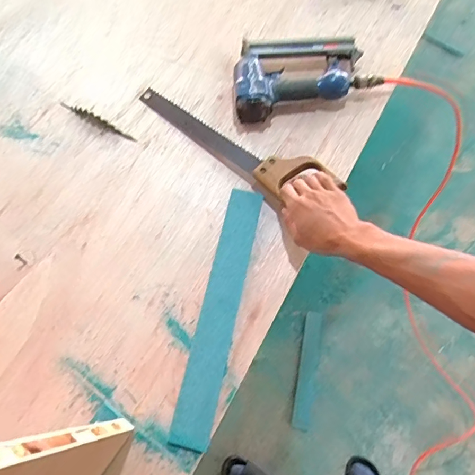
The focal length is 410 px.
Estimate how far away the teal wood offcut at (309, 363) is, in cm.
131.7
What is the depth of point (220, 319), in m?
0.584
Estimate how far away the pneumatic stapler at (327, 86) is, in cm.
72.8
